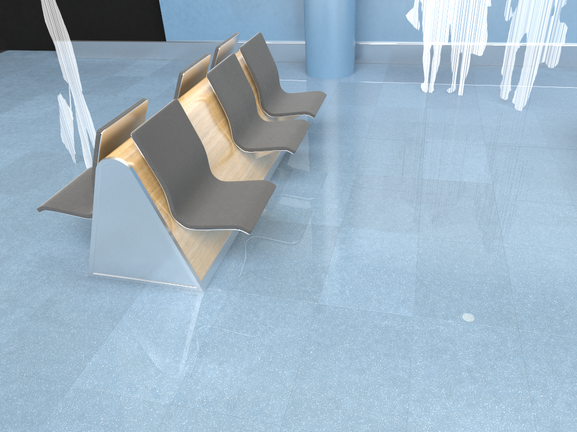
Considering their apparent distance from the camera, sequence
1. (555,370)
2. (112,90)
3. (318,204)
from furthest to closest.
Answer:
(112,90)
(318,204)
(555,370)

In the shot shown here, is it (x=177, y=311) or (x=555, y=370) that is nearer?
(x=555, y=370)

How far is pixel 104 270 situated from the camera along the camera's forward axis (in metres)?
2.87

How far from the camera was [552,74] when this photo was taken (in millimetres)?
5578

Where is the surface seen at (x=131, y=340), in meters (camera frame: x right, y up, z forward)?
(-0.78, -0.62, 2.48)

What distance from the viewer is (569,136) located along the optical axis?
4.20m

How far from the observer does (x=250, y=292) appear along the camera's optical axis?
274cm

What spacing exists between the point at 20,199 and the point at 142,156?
1.78 m

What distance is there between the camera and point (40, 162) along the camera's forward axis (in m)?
4.30

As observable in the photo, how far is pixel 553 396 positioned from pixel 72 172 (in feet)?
12.1

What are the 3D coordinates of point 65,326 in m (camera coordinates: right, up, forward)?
(-1.16, -0.57, 2.59)

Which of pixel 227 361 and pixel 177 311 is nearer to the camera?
pixel 227 361

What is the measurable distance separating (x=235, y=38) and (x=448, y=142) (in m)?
1.97

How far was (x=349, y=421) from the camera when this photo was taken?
6.68 ft

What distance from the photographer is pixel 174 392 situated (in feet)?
7.21

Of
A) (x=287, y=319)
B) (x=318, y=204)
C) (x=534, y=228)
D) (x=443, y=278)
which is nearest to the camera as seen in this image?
(x=287, y=319)

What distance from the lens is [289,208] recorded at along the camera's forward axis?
3.45 meters

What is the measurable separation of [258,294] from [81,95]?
2054 millimetres

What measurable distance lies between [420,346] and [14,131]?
4.48 metres

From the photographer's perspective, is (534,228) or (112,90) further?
(112,90)

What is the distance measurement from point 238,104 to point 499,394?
237 cm

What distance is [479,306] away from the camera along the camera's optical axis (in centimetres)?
255

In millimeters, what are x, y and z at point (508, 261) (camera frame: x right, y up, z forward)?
(1254, -259, 2848)
